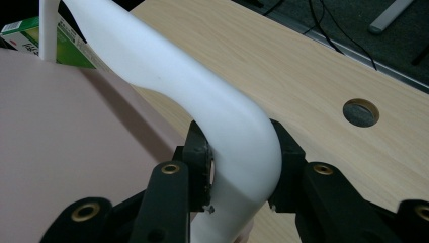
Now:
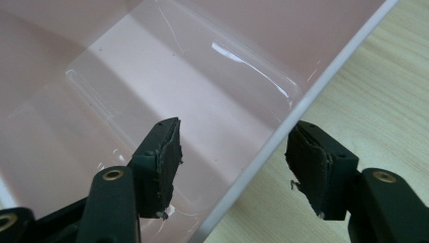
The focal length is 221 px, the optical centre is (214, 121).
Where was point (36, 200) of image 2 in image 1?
out of view
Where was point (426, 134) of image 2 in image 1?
out of view
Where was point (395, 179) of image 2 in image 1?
on the gripper
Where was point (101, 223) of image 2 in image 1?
on the gripper
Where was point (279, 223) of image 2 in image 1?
out of view
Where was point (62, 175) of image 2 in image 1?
out of view
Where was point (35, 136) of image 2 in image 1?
out of view
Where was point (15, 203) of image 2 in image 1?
out of view
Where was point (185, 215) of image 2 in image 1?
out of view
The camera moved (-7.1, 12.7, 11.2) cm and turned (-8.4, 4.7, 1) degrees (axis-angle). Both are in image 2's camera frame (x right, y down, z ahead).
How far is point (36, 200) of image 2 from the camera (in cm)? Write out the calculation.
In image 1: out of view, so can't triangulate
Estimated depth: about 19.1 cm
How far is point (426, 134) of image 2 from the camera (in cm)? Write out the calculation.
In image 1: out of view, so can't triangulate
Estimated depth: about 17.4 cm
